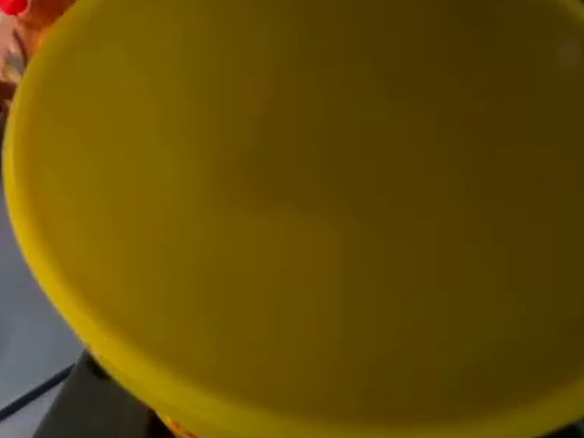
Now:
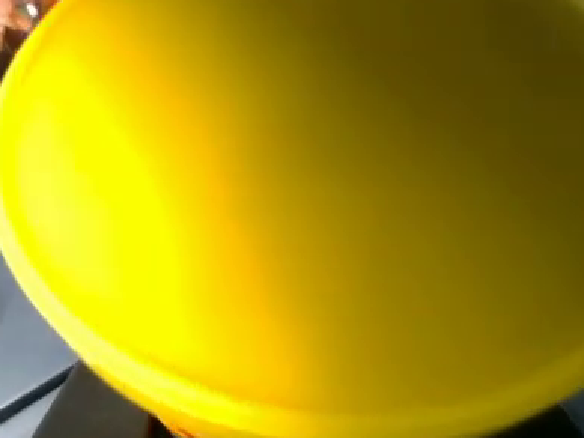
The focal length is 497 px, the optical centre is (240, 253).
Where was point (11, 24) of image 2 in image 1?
[4, 79]
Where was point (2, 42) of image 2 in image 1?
out of view
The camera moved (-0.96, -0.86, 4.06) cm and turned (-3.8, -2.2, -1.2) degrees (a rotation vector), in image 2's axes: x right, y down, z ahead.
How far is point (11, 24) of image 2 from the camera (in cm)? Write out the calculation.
Match in image 1: (4, 79)
Lens distortion: small
Corrected for the turn = (4, 79) rotated by (3.8, 2.2, 1.2) degrees = (25, 40)
Shift in y = 40 - 24 = 16 px
Pixels from centre = 40 - 253 = -213 px
Depth = (focal length * move down - pixels from centre * move ahead) / shift = (497 * (-0.86) - (-213) * 4.06) / 16 = (-427.42 - (-864.78)) / 16 = 437.36 / 16 = 27.3 cm
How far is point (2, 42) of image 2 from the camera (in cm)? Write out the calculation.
Match in image 1: out of view, so can't triangulate
Estimated depth ≈ 27.9 cm
